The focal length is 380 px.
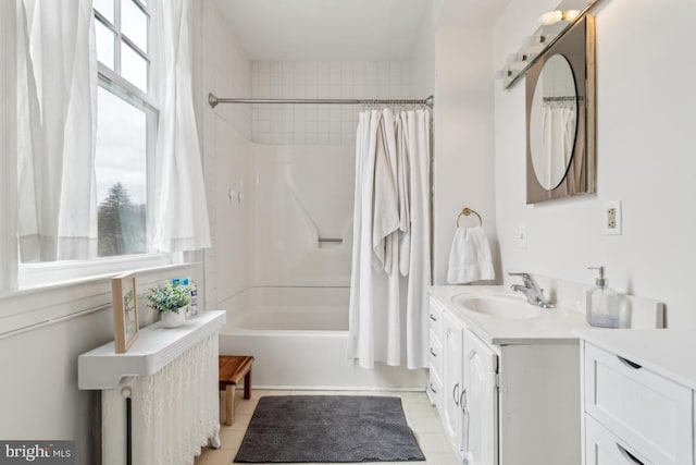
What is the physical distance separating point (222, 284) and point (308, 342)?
2.49 feet

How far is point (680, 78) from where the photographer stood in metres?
1.03

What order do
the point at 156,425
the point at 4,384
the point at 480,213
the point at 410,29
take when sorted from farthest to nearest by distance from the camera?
the point at 410,29
the point at 480,213
the point at 156,425
the point at 4,384

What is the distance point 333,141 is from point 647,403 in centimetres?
330

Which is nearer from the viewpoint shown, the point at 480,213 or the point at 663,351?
the point at 663,351

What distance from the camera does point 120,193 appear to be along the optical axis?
1731 mm

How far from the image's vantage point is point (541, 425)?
1.16 meters

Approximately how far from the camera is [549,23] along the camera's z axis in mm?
1608

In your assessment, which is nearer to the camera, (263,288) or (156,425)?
(156,425)

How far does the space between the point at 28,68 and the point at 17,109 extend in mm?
119

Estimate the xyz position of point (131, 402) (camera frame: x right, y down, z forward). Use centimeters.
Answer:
(-76, 59, 133)

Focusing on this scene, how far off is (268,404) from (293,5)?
2693mm

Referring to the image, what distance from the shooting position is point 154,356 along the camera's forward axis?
1.31 m

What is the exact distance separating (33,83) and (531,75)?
198cm

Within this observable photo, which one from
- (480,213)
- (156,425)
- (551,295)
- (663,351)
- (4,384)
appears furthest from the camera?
(480,213)

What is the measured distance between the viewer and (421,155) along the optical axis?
2.45 meters

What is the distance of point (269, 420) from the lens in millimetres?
2197

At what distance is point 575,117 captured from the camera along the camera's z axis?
151cm

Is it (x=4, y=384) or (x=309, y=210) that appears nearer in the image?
(x=4, y=384)

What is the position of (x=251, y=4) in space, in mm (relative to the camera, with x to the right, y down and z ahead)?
(-679, -1603, 2695)

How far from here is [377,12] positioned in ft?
9.09

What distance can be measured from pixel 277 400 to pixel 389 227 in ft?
4.31

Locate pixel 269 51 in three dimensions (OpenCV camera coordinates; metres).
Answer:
(-0.71, -1.62, 3.44)
